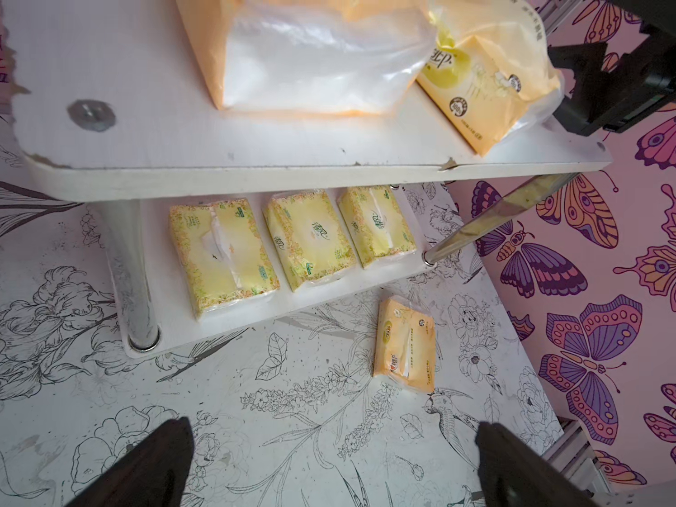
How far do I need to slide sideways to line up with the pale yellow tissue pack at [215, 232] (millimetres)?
About 138 mm left.

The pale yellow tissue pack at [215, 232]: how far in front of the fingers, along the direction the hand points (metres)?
0.266 m or so.

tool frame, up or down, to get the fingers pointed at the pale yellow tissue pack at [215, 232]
You'd move down.

